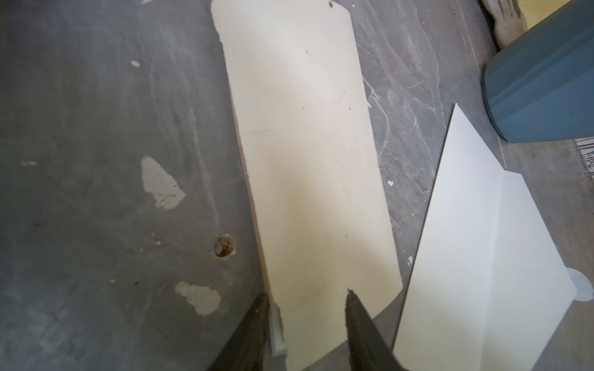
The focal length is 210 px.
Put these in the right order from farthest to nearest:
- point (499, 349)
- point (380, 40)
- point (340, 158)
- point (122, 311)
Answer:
point (499, 349)
point (380, 40)
point (340, 158)
point (122, 311)

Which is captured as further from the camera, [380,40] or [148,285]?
[380,40]

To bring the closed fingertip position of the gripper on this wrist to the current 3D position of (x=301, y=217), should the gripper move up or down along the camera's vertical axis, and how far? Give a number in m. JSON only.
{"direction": "up", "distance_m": 0.035}

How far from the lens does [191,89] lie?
0.320 ft

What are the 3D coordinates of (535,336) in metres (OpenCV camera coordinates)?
(0.253, 0.153, 0.226)

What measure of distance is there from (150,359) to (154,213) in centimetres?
5.2

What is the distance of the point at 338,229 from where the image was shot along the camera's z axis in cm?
12.5

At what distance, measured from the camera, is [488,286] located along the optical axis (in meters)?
0.198

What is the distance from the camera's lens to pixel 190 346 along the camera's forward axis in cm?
8.5

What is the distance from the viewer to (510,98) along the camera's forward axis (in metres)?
0.222

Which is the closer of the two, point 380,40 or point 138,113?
point 138,113

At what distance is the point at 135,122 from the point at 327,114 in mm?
98

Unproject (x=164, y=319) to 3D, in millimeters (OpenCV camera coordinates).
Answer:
(-55, 49, 83)

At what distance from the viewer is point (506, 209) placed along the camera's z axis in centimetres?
23.7

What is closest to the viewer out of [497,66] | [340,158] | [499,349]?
[340,158]

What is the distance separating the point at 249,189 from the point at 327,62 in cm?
9.5

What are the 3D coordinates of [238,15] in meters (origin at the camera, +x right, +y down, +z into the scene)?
(-0.035, -0.085, 0.110)

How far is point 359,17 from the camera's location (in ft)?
0.525

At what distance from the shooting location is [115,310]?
77 mm

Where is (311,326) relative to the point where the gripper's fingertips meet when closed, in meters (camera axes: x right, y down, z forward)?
(0.004, 0.017, 0.014)

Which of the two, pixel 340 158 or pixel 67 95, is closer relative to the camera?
pixel 67 95

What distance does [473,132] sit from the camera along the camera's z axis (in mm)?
224

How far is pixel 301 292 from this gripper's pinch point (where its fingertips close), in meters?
0.013

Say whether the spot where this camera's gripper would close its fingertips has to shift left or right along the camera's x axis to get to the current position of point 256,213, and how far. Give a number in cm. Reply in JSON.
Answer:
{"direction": "left", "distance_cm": 2.3}

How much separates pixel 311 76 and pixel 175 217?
105mm

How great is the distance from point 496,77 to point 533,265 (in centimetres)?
21.1

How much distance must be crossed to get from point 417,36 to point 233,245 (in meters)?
0.231
